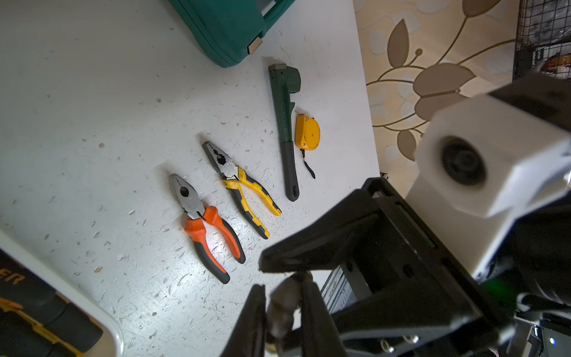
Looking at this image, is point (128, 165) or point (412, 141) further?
point (412, 141)

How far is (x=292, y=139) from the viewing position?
368mm

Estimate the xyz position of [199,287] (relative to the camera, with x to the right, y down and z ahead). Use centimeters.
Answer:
(-11.5, 13.6, 27.8)

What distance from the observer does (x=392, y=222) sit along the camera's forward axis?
0.120m

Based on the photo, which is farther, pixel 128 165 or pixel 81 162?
pixel 128 165

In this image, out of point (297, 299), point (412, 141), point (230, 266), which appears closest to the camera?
point (297, 299)

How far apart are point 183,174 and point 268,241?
0.182m

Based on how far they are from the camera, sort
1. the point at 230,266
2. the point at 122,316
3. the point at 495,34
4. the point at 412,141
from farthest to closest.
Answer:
the point at 412,141 → the point at 495,34 → the point at 230,266 → the point at 122,316

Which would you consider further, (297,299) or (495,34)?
(495,34)

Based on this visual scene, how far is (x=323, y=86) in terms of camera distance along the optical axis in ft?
1.496

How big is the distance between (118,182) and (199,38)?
0.175 metres

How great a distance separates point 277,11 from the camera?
0.299m

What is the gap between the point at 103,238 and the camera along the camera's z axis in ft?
0.664

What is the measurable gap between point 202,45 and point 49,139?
17.4 centimetres

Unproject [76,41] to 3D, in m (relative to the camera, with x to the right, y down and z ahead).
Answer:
(-0.185, -0.114, 0.180)

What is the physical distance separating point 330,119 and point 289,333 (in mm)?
463

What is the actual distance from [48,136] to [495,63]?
2.653ft

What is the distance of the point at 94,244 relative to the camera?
198mm

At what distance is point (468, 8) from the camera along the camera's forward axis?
1.575 feet

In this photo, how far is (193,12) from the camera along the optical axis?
216mm

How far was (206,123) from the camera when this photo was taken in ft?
0.887

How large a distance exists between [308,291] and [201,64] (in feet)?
0.905

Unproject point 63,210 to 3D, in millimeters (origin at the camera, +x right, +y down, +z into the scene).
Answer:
(-196, 27, 181)
